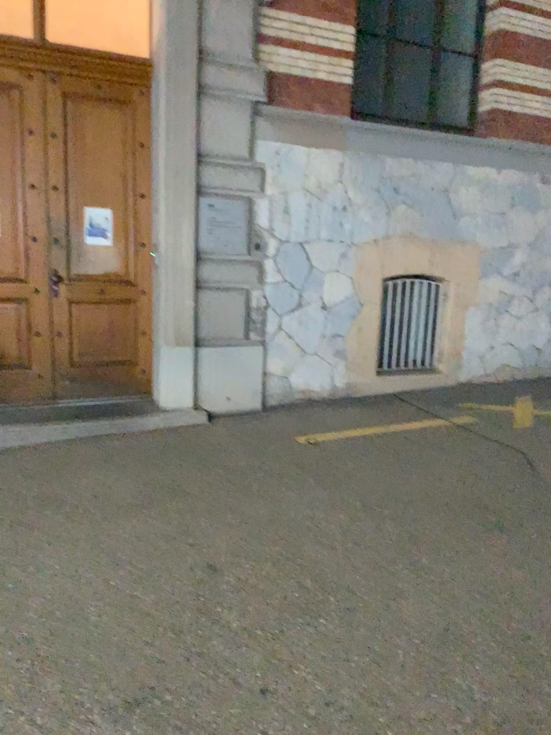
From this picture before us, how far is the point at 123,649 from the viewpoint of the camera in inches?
93.7

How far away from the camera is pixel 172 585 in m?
2.82

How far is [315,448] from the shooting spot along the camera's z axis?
467cm

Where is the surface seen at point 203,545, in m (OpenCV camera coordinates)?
(-0.37, 0.97, 3.19)

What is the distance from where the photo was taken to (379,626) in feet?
8.39

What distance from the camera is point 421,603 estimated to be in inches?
107

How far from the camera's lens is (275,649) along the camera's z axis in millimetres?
2395

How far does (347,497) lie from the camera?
382 cm

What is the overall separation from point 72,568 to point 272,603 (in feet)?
3.31

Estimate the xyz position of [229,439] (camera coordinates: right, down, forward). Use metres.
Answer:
(-0.35, 0.63, 4.81)

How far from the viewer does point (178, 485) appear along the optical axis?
3.94 meters

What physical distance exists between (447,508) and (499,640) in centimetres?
123

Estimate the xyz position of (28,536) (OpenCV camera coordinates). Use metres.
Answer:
(-1.31, 0.94, 3.24)

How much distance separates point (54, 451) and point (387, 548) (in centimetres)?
263

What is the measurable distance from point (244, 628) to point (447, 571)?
1.09 m

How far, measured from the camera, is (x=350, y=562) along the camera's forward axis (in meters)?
3.05
